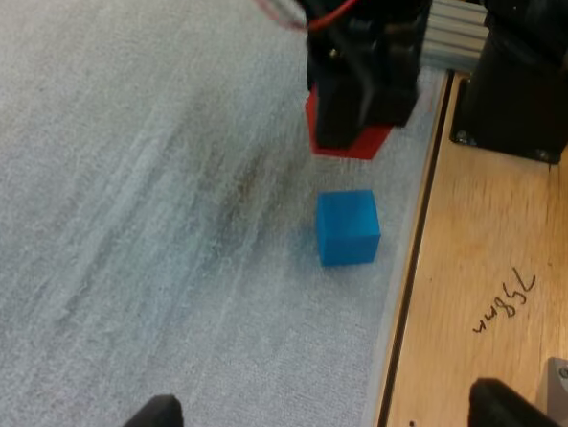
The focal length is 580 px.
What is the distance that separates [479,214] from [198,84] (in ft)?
0.885

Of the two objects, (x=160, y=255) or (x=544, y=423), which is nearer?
(x=544, y=423)

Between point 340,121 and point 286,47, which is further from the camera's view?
point 286,47

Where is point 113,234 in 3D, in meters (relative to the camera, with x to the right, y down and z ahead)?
(-0.132, 0.016, 0.456)

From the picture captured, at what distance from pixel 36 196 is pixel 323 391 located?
27.2cm

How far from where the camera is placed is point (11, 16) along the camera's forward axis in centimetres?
57.2

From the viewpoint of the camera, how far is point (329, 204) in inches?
16.53

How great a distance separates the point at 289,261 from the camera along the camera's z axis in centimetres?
44.8

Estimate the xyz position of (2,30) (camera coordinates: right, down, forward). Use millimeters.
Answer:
(-266, -173, 563)

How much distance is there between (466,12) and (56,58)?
1.279 feet

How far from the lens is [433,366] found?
40.9 centimetres

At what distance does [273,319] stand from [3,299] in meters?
0.196

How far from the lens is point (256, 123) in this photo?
0.514 m

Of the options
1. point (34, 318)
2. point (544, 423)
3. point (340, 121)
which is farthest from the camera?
point (34, 318)

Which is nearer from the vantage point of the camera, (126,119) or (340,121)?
(340,121)

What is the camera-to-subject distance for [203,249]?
0.451m

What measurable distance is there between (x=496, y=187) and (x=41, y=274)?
1.197ft

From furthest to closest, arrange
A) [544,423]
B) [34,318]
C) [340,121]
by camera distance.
[34,318], [340,121], [544,423]

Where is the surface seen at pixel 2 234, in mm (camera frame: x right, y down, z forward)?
(-216, 16, 454)

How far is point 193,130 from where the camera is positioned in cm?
50.9

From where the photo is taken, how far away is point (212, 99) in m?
0.526

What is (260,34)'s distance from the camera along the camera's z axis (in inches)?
22.36

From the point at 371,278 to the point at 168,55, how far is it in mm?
285
